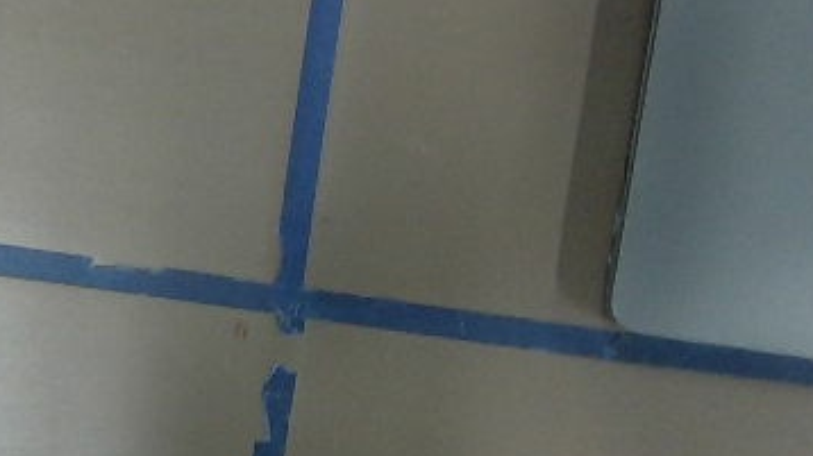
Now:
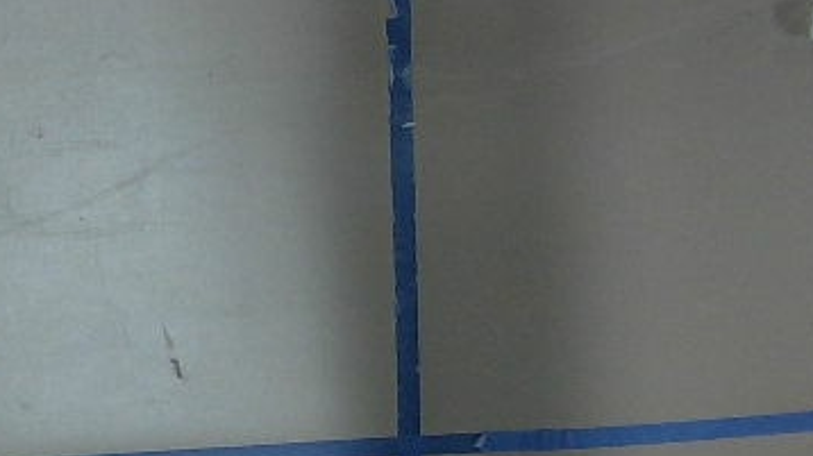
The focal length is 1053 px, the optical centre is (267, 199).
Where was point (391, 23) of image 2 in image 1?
[261, 448]
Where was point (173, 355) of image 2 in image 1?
out of view
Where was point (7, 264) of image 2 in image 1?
out of view
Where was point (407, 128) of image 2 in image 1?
out of view
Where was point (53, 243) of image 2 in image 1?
out of view
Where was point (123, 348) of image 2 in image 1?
out of view
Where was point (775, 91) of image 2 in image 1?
out of view
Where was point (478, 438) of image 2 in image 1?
out of view
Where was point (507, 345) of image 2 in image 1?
out of view
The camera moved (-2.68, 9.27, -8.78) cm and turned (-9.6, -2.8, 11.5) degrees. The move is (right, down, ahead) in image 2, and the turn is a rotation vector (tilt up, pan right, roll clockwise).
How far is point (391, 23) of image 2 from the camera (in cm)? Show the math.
Same point in image 1: (261, 448)
Lens distortion: small
With the camera's turn undone = (261, 448) rotated by (9.6, 2.8, -11.5) degrees = (343, 260)
Shift in y = 260 - 23 = 237 px
Pixels from centre = 260 - 199 = 61 px
Depth = (focal length × move down - pixels from centre × move ahead) / shift = (1053 × 9.27 - 61 × (-8.78)) / 237 = (9761.31 - (-535.58)) / 237 = 10296.89 / 237 = 43.4 cm
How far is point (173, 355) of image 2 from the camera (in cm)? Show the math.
Same point in image 1: out of view, so can't triangulate
Estimated depth ≈ 46.8 cm
